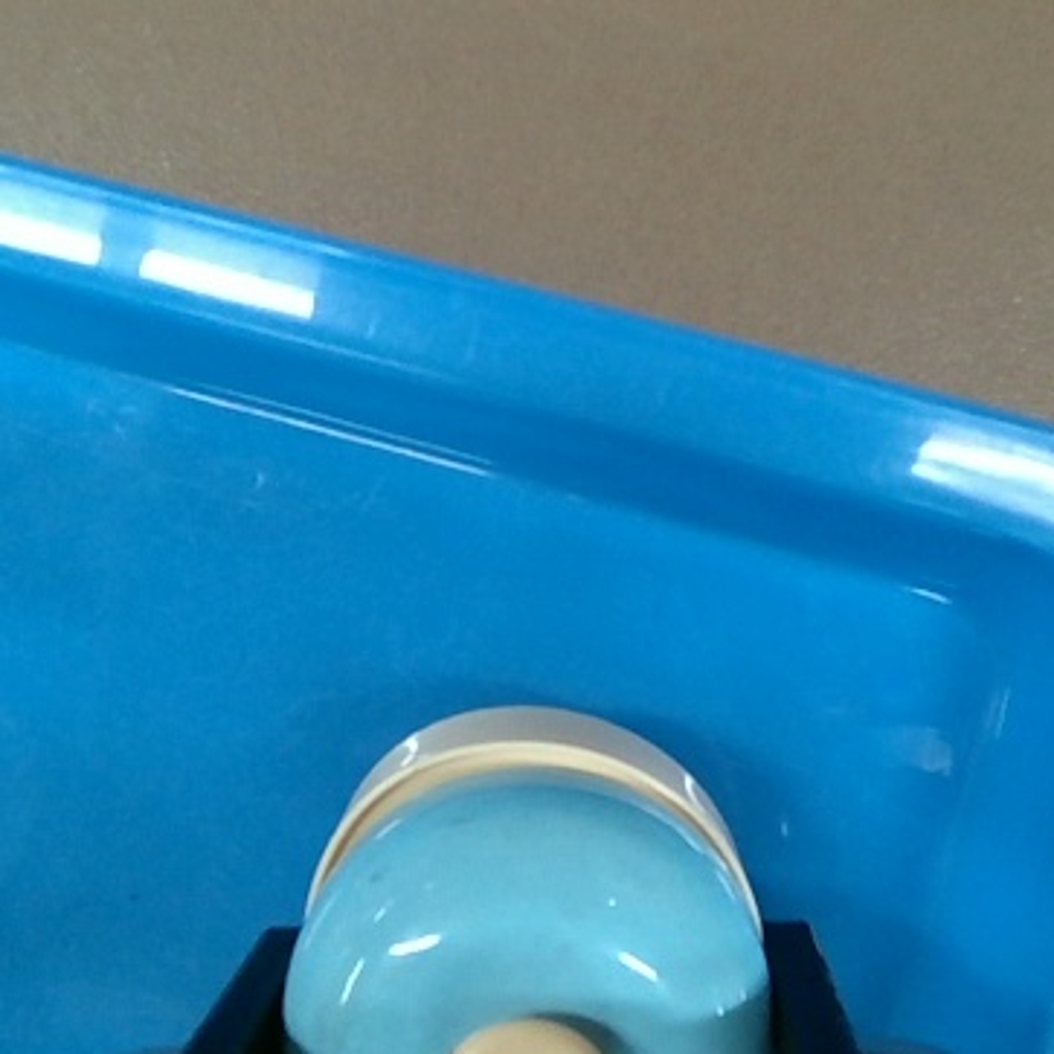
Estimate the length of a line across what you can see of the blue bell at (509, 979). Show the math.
Actual size ≈ 5.3 cm
Opposite edges: (286, 979), (767, 979)
Size in the image = 767 - 286 = 481 px
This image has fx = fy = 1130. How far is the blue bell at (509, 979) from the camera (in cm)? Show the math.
Distance from the camera = focal length × actual size / size in the image = 1130 × 5.3 / 481 = 12.5 cm
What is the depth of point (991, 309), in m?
0.158
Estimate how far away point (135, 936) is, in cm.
17.7
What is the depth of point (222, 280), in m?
0.133
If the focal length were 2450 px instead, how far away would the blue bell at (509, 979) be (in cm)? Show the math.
Distance from the camera = focal length × actual size / size in the image = 2450 × 5.3 / 481 = 27.0 cm
